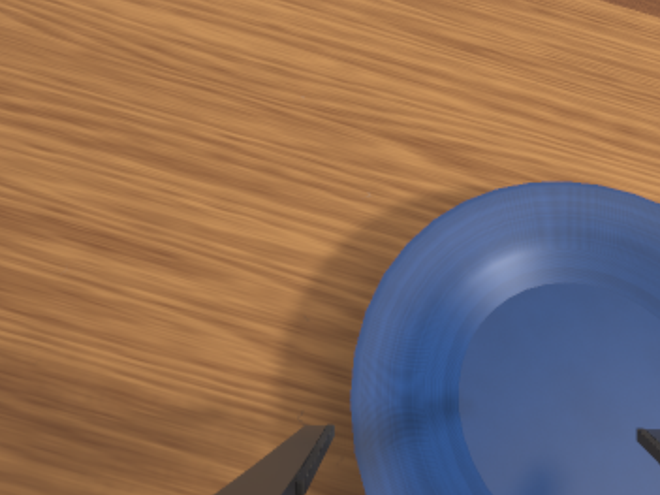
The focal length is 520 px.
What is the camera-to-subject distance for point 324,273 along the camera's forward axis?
0.745 ft

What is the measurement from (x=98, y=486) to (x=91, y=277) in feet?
0.264

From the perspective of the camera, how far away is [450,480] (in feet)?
0.571

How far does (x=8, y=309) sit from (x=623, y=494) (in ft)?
0.789

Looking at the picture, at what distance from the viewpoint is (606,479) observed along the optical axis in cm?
17.5

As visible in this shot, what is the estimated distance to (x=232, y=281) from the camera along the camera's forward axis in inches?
8.91

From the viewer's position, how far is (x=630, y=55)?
0.302 metres

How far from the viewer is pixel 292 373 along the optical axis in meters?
0.205

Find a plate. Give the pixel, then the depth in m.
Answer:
(561, 386), 0.193 m

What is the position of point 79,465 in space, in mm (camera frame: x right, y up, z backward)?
(-81, -74, -192)

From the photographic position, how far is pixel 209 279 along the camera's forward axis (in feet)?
0.745

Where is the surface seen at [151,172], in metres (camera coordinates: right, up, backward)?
(-0.078, 0.033, -0.256)

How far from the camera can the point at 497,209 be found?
0.712 feet
